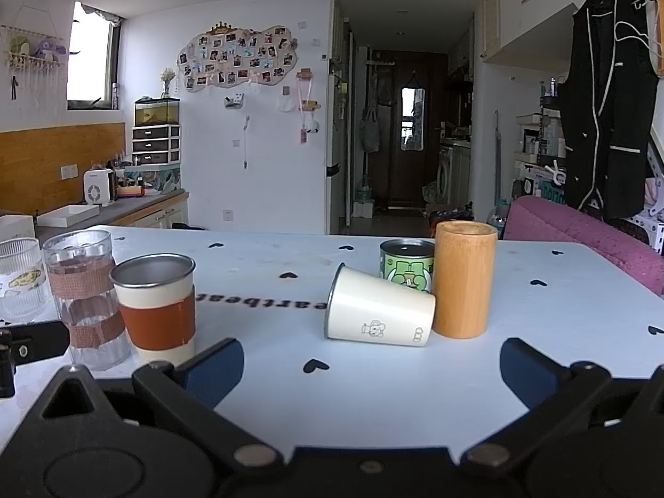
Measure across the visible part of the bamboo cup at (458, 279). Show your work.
Physical size ~ 6.4 cm
Endpoints: (433, 278), (492, 281)
Size in the image = sqrt((492 - 433)**2 + (281 - 278)**2) = 59 px
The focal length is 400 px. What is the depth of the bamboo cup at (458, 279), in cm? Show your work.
Depth = focal length * physical size / size in the image = 400 * 6.4 / 59 = 43.4 cm
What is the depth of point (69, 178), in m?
2.024
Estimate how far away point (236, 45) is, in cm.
244.0
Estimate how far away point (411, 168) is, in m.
4.687
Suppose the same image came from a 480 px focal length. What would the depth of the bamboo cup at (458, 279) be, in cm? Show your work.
Depth = focal length * physical size / size in the image = 480 * 6.4 / 59 = 52.1 cm
